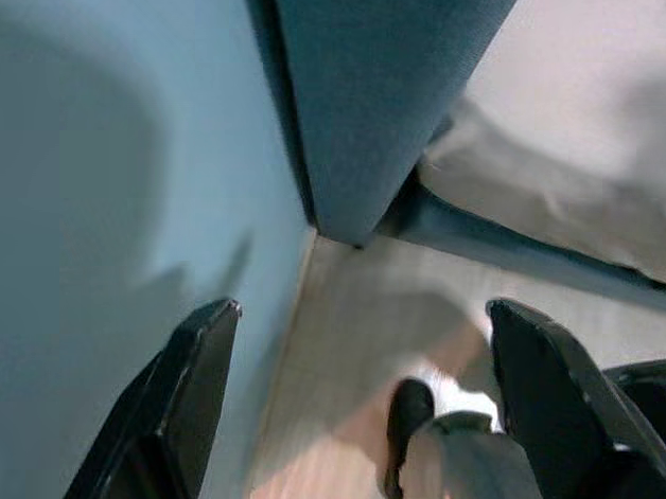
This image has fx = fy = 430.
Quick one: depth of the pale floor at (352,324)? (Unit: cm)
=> 67.5 cm
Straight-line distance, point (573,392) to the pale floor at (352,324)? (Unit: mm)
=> 607 mm
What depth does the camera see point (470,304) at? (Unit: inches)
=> 26.9 in
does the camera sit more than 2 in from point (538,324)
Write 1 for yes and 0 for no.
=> 1
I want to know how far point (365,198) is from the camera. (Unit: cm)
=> 40.9 cm
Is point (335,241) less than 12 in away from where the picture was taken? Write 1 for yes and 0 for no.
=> 0
